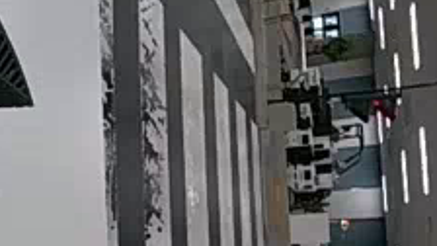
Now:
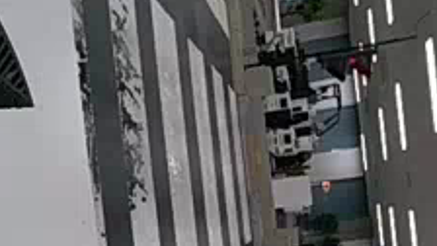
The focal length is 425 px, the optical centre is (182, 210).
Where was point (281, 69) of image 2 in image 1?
[305, 106]
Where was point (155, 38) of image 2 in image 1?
[182, 71]
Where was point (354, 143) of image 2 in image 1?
[374, 183]
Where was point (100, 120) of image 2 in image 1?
[122, 148]
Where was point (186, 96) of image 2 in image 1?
[208, 129]
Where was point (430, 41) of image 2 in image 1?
out of view
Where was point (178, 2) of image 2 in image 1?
[206, 38]
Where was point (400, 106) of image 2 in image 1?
[424, 150]
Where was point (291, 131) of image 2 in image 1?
[312, 168]
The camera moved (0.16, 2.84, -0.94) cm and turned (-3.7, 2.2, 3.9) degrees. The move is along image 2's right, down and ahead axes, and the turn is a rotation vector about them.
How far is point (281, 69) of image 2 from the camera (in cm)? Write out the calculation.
In image 1: (305, 106)
Lens distortion: small
Without the rotation = (305, 106) rotated by (3.7, -2.2, -3.9) degrees = (281, 70)
Disparity in y = 70 − 69 = 1 px, too small to triangulate
Depth ≈ 886.7 cm
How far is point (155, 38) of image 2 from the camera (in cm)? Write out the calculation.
In image 1: (182, 71)
Lens distortion: small
Without the rotation = (182, 71) rotated by (3.7, -2.2, -3.9) degrees = (155, 41)
Disparity in y = 41 − 38 = 3 px, too small to triangulate
Depth ≈ 320.3 cm
